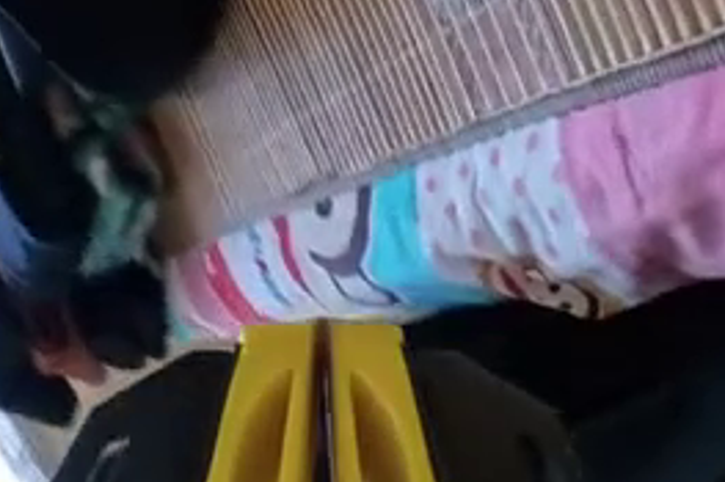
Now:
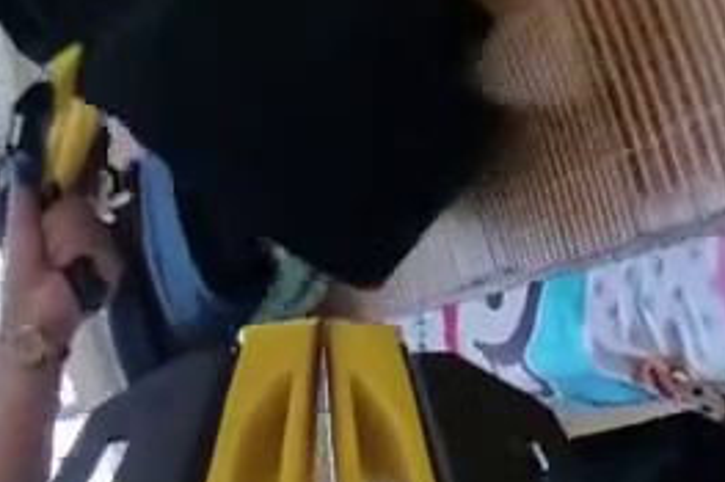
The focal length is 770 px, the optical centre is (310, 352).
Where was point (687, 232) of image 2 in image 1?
[523, 117]
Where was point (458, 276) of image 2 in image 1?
[283, 184]
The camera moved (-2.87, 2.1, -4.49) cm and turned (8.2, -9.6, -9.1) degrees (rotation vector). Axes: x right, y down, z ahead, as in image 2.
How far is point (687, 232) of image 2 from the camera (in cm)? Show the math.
Match in image 1: (523, 117)
Lens distortion: too large to triangulate
Depth ≈ 35.9 cm
